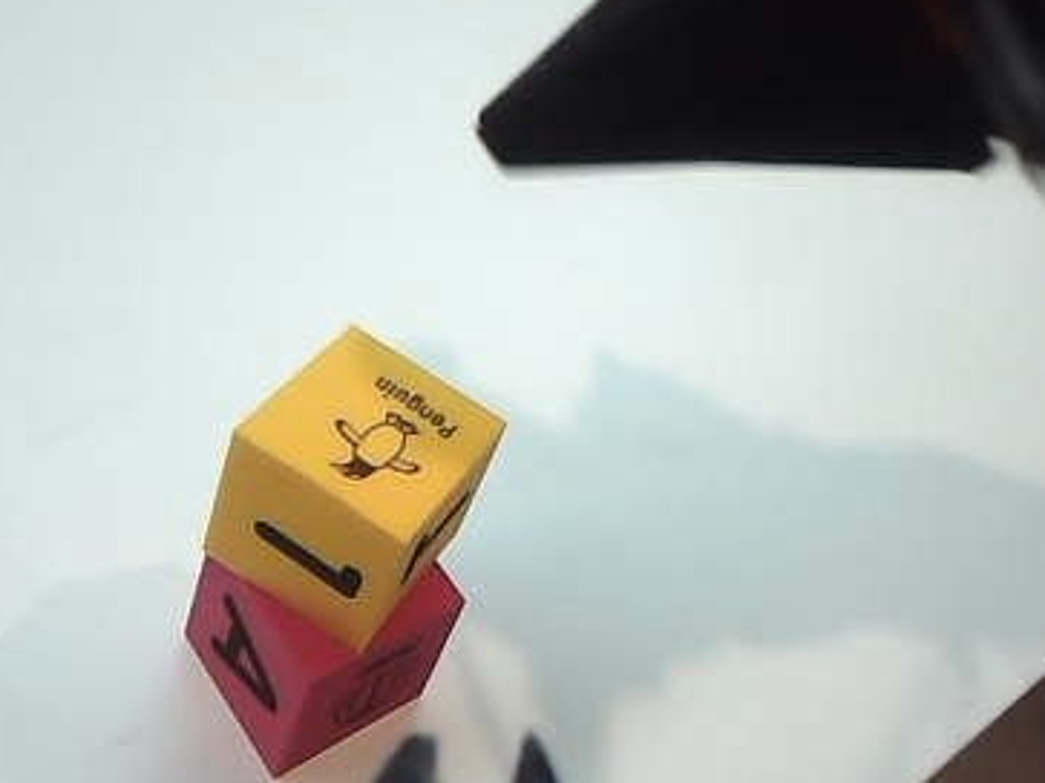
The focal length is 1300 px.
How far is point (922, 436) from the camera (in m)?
0.552
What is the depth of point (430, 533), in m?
0.326
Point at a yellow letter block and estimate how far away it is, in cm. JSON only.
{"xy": [352, 476], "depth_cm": 31.3}
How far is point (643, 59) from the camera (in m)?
0.220
